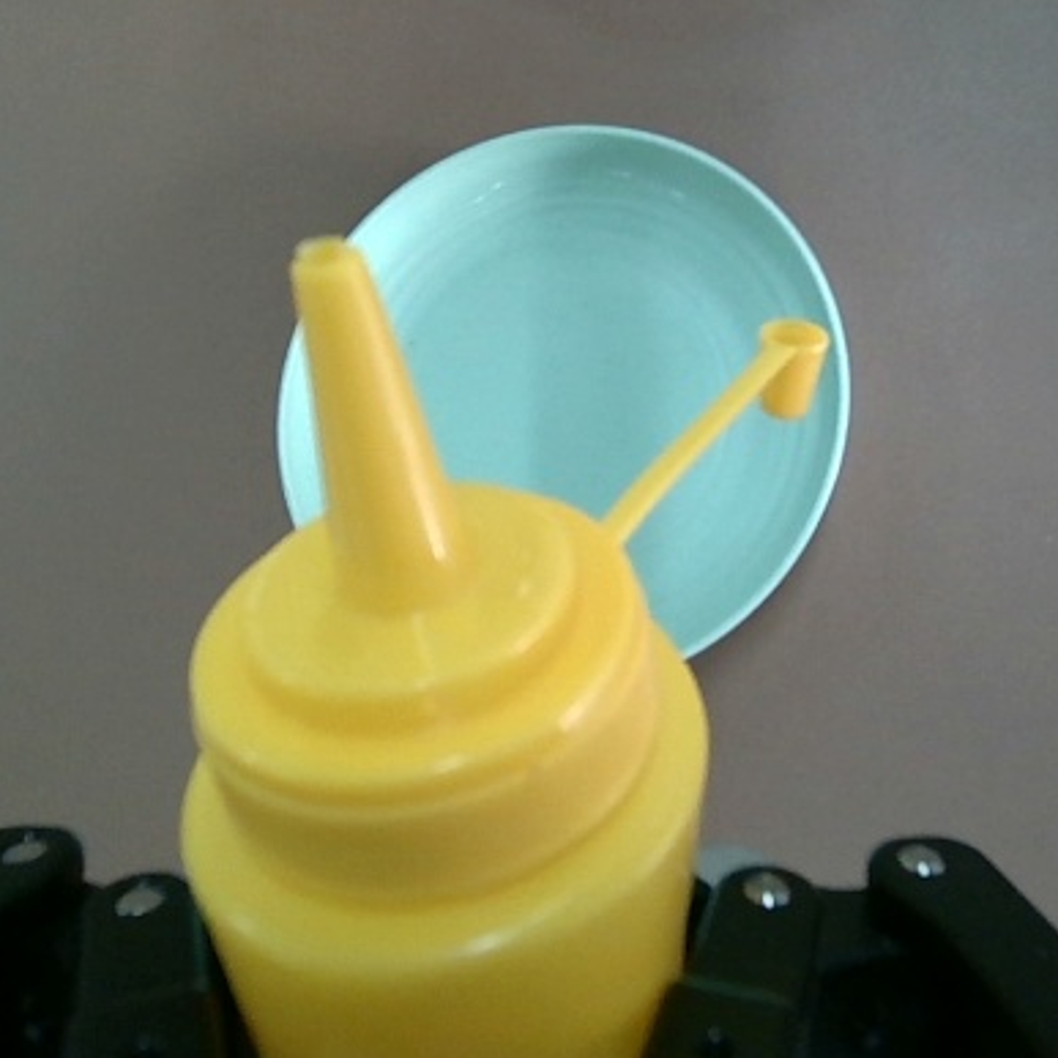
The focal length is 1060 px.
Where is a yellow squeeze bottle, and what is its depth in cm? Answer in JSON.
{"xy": [441, 810], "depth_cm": 8.6}
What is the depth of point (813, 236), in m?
0.379
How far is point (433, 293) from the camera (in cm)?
39.5
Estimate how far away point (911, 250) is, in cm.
37.0
